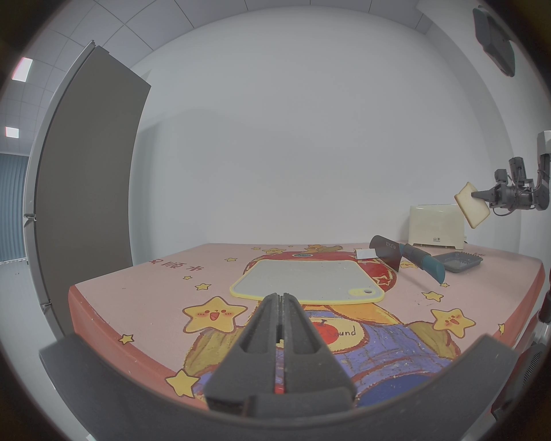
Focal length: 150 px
<question>Is the spot at <389, 265> less than 120 millimetres out from the lens?</question>
<answer>No</answer>
<question>From this vantage point, how far off is the spot at <296, 82>, in millimeters? Just the number.</question>
<answer>520</answer>
<question>I'd like to know the distance between the spot at <389, 265> and the spot at <296, 82>. I need it in millimeters. Just the number.</question>
<answer>783</answer>
